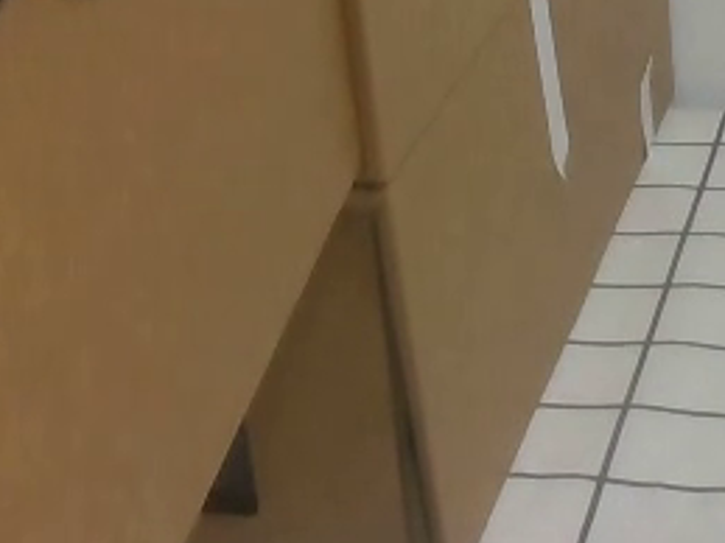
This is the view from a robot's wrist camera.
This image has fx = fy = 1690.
Seen from the camera, the spot at (631, 298) lies at a depth of 634mm.
The distance from the camera to the spot at (664, 516) is 520mm.
The spot at (93, 186) lies at roughly 307mm from the camera.
The z-distance from the camera to the spot at (519, 104) is 534mm.
